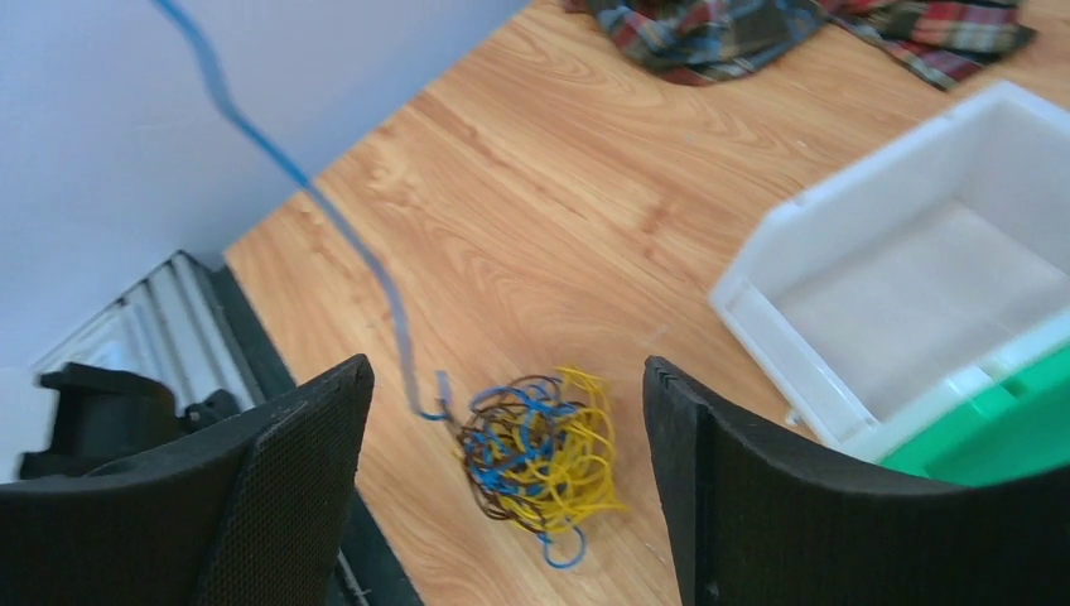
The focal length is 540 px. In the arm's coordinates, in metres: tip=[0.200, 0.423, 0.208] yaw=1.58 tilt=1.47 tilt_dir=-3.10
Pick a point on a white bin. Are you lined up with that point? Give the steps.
White bin: pixel (890, 297)
Spot straight below the gripper: (624, 521)
Error right in the image ≈ 0.169 m
Error up in the image ≈ 0.113 m
Image right, in the arm's axes = (cos(yaw), sin(yaw)) = (cos(1.58), sin(1.58)) = (-0.009, 1.000)
Image up, in the arm's axes = (-sin(yaw), cos(yaw)) = (-1.000, -0.009)
Move = error right × image right + error up × image up = 0.169 × (-0.009, 1.000) + 0.113 × (-1.000, -0.009) = (-0.115, 0.168) m
New position = tip + move = (0.200, 0.423) + (-0.115, 0.168) = (0.085, 0.591) m
Length of the move = √((-0.115)² + 0.168²) = 0.204 m
Lined up (within 0.02 m)? 0.204 ≥ 0.02, so no
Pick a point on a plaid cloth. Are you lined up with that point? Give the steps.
Plaid cloth: pixel (700, 41)
Spot straight below the gripper: (624, 521)
Error right in the image ≈ 0.103 m
Error up in the image ≈ 0.362 m
Image right, in the arm's axes = (cos(yaw), sin(yaw)) = (cos(1.58), sin(1.58)) = (-0.009, 1.000)
Image up, in the arm's axes = (-sin(yaw), cos(yaw)) = (-1.000, -0.009)
Move = error right × image right + error up × image up = 0.103 × (-0.009, 1.000) + 0.362 × (-1.000, -0.009) = (-0.363, 0.100) m
New position = tip + move = (0.200, 0.423) + (-0.363, 0.100) = (-0.163, 0.523) m
Length of the move = √((-0.363)² + 0.100²) = 0.377 m
Lined up (within 0.02 m)? 0.377 ≥ 0.02, so no
